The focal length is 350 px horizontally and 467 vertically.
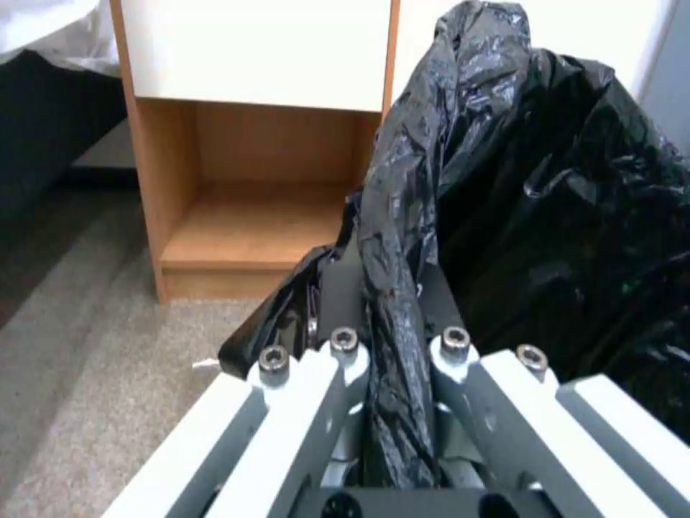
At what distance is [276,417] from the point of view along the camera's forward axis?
0.072 meters

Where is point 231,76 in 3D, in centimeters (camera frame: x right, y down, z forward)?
(-16.4, -19.7, 50.5)

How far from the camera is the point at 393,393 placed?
86mm

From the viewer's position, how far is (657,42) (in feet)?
3.030

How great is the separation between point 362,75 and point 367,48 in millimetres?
29

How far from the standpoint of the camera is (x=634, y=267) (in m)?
0.193

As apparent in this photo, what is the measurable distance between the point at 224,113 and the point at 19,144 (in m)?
0.434

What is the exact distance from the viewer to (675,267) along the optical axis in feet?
0.608

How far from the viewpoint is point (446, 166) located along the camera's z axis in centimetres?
13.1

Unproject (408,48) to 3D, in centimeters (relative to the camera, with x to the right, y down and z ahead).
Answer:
(16.1, -39.3, 87.2)

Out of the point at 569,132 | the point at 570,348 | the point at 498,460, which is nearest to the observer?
the point at 498,460

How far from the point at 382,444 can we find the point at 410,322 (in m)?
0.023

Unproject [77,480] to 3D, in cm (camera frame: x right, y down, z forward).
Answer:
(-31.7, 19.8, 40.9)

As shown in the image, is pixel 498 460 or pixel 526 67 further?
pixel 526 67

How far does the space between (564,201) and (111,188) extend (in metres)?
1.053

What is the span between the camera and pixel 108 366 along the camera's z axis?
52.8 centimetres

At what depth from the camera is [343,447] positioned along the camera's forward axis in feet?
0.301

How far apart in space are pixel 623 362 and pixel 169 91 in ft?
1.853

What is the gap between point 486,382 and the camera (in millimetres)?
78

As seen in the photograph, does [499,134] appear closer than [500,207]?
Yes

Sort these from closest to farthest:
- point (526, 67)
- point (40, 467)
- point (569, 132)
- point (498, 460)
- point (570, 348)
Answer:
point (498, 460) < point (526, 67) < point (569, 132) < point (570, 348) < point (40, 467)

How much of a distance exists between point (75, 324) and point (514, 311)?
673mm

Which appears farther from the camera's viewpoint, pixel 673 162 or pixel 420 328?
pixel 673 162
